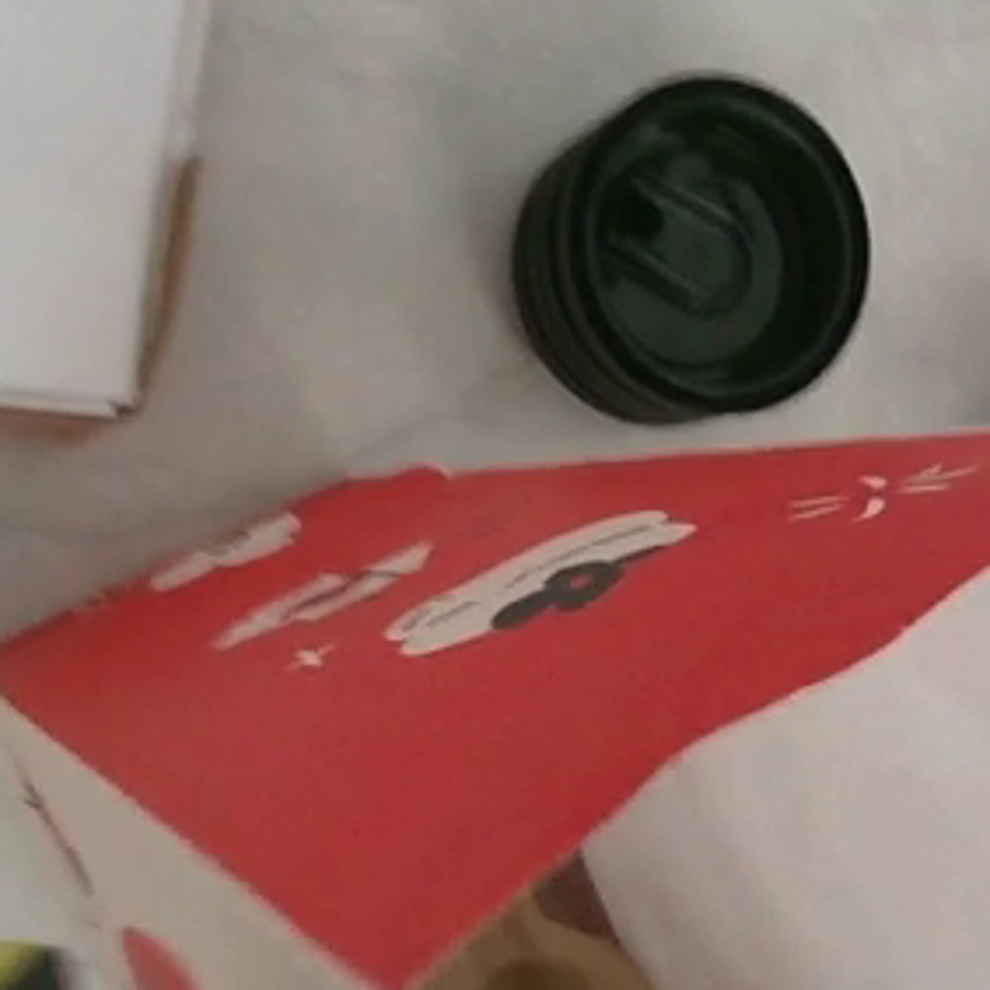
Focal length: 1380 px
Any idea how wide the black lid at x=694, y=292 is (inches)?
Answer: 3.9 in or so.
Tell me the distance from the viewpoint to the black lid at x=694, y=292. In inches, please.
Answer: Maybe 14.8 in.
